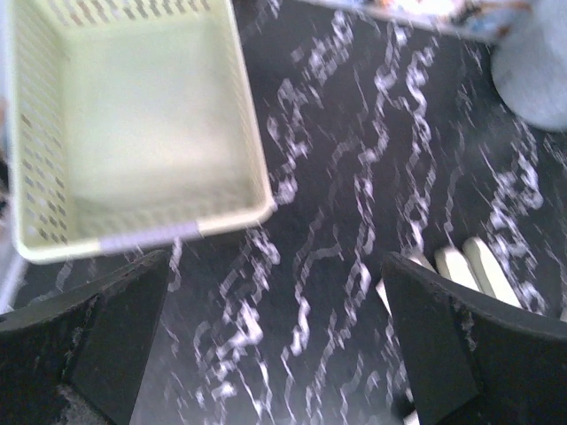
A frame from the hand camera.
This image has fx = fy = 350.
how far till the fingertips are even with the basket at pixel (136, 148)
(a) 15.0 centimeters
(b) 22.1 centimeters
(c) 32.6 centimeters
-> b
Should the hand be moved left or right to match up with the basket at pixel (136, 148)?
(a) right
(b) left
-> b
